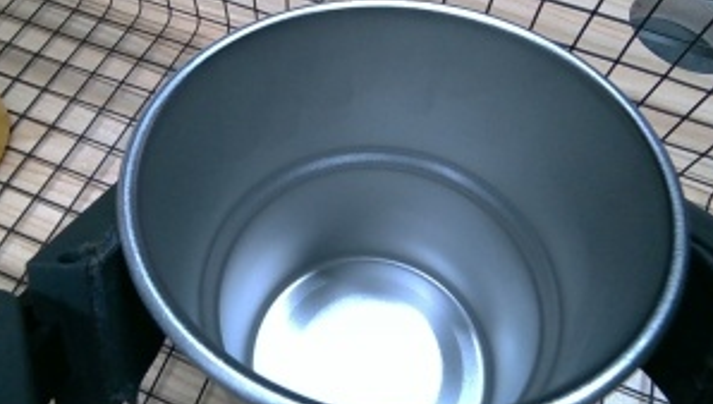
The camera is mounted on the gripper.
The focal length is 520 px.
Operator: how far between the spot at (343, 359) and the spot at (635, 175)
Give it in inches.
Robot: The distance is about 2.6 inches.
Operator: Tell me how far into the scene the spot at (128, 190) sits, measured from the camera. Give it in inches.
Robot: Around 2.5 inches.
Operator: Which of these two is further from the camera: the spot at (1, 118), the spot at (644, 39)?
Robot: Farther: the spot at (644, 39)
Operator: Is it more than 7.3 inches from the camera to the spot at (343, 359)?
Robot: No
